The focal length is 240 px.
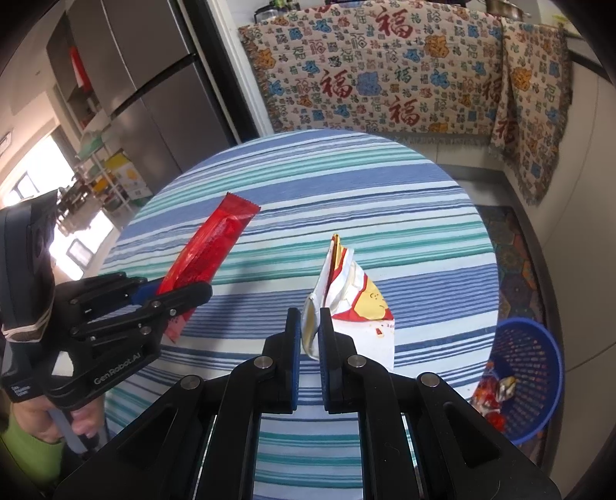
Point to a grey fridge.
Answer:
[145,77]

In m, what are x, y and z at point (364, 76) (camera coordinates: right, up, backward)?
(0.211, 0.644, -0.655)

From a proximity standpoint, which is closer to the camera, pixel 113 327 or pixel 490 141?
pixel 113 327

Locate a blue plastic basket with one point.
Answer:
(539, 369)

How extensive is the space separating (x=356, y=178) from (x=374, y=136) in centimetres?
15.9

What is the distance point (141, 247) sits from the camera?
36.9cm

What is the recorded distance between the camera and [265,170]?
417 mm

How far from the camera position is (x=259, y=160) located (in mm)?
451

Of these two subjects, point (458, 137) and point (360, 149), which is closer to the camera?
point (360, 149)

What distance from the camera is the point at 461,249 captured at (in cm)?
22.2

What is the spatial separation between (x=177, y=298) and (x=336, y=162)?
333 millimetres

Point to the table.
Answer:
(345, 184)

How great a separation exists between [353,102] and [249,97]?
41.0cm

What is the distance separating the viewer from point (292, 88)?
757 millimetres

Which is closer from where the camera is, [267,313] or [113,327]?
[113,327]

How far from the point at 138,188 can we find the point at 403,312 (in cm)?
184.0

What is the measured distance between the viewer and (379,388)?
0.06 meters

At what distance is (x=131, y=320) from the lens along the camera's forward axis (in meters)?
0.11

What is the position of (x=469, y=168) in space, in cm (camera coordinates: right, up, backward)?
(73.9, 39.0, -82.4)

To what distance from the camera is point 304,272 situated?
25.3cm
